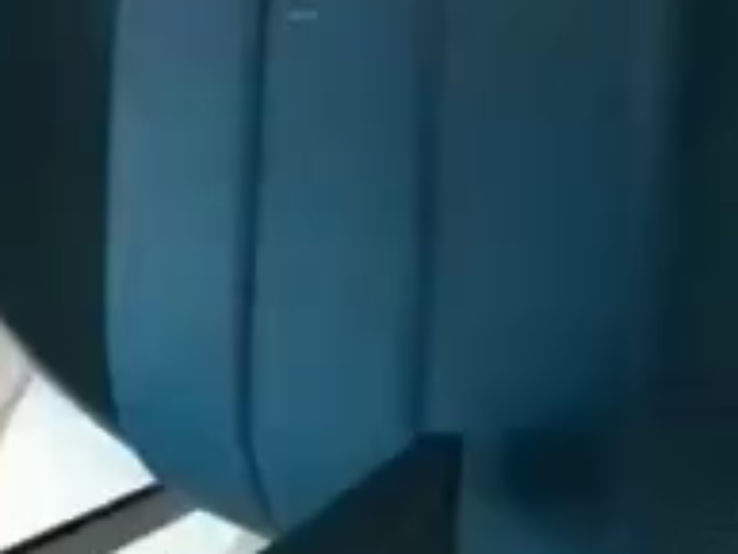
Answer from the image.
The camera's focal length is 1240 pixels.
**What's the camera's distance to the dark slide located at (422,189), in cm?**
around 11.4 centimeters

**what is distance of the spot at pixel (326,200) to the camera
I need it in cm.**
around 11.9 centimeters

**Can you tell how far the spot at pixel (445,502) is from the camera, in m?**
around 0.094 meters

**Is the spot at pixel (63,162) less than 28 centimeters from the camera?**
yes

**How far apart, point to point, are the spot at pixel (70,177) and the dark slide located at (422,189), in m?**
around 0.068 meters

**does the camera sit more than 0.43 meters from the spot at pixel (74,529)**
no

